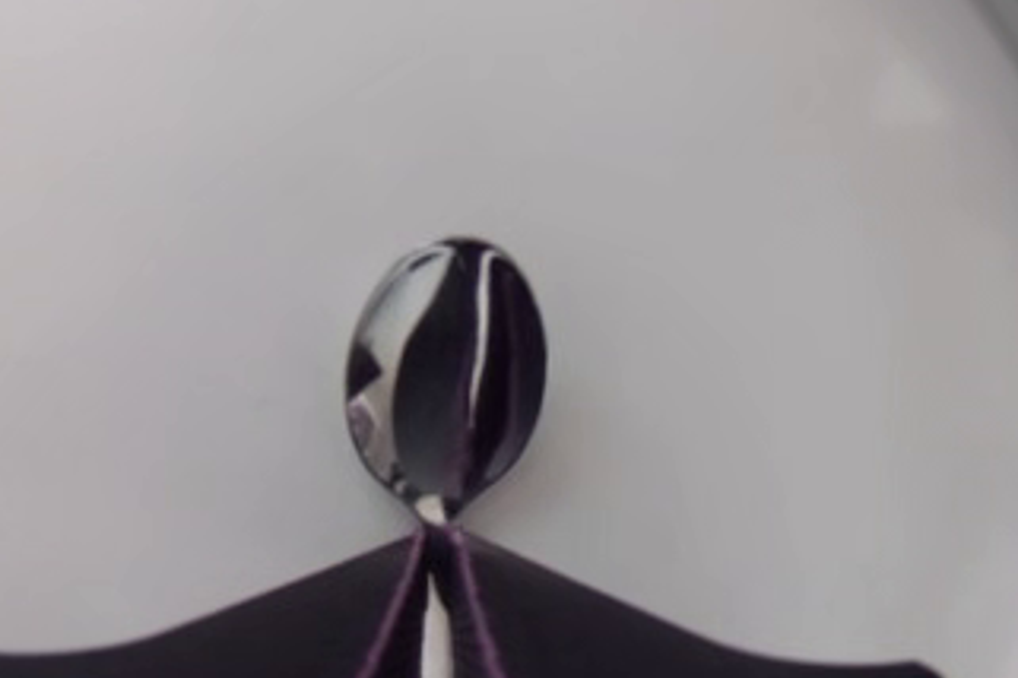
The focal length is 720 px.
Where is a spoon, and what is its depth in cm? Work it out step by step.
Position in the image: (445, 372)
Edges: (419, 511), (473, 241)
Size in pixels = sqrt((473 - 419)**2 + (511 - 241)**2) = 275 px
Real size ~ 4.0 cm
Depth = focal length * real size / size in pixels = 720 * 4.0 / 275 = 10.5 cm
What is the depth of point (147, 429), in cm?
10.1
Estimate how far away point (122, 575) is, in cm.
10.5
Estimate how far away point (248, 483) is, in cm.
10.7
